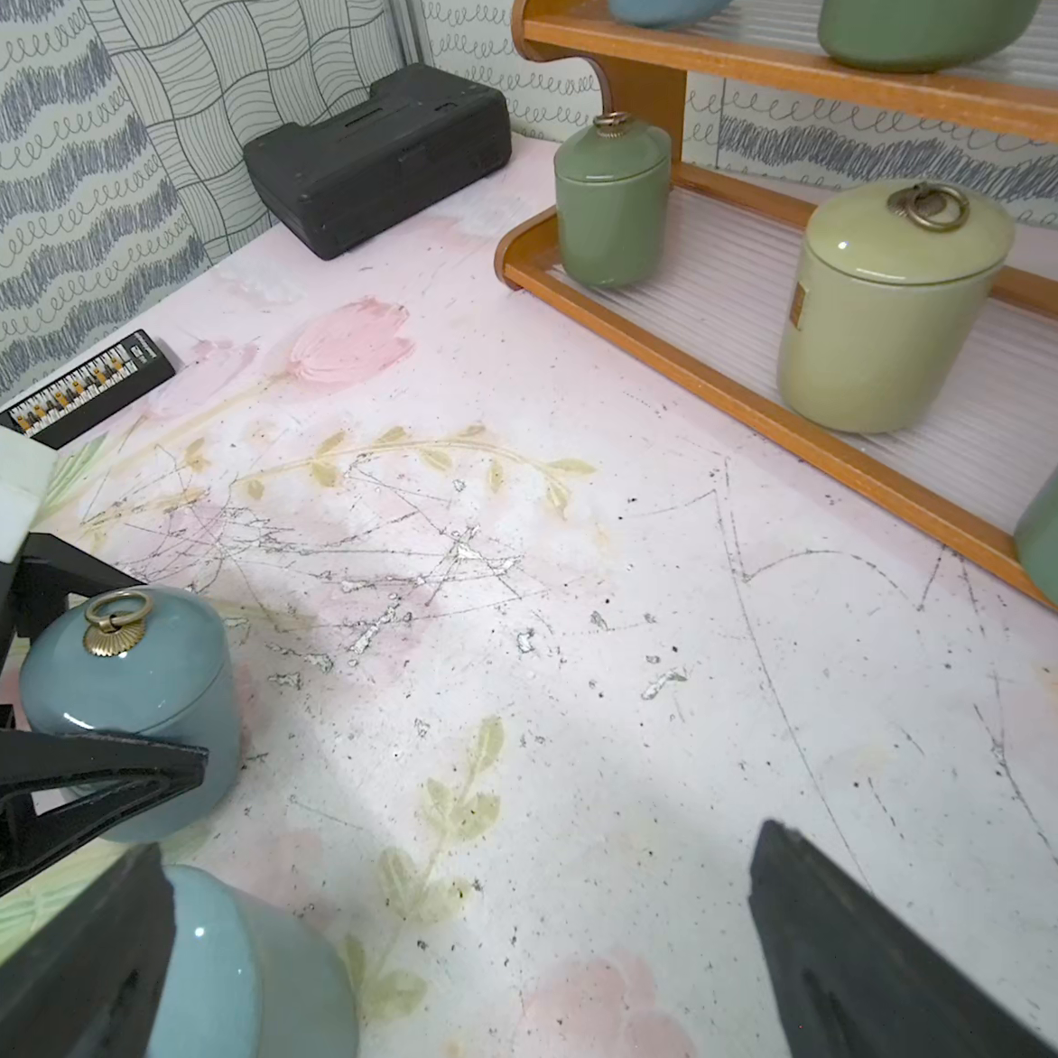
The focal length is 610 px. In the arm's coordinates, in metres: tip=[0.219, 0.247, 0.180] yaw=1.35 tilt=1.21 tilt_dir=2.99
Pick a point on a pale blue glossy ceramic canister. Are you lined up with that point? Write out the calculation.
Pale blue glossy ceramic canister: pixel (125, 666)
Spot straight below the gripper: (545, 1008)
Error right in the image: about -0.146 m
Error up in the image: about 0.091 m
Image right, in the arm's axes = (cos(yaw), sin(yaw)) = (cos(1.35), sin(1.35)) = (0.219, 0.976)
Image up, in the arm's axes = (-sin(yaw), cos(yaw)) = (-0.976, 0.219)
Move = error right * image right + error up * image up = -0.146 * (0.219, 0.976) + 0.091 * (-0.976, 0.219) = (-0.121, -0.123) m
Target = tip + move = (0.219, 0.247) + (-0.121, -0.123) = (0.098, 0.124) m
Length of the move = sqrt((-0.121)^2 + (-0.123)^2) = 0.173 m
Lined up (within 0.02 m)? 0.173 >= 0.02, so no
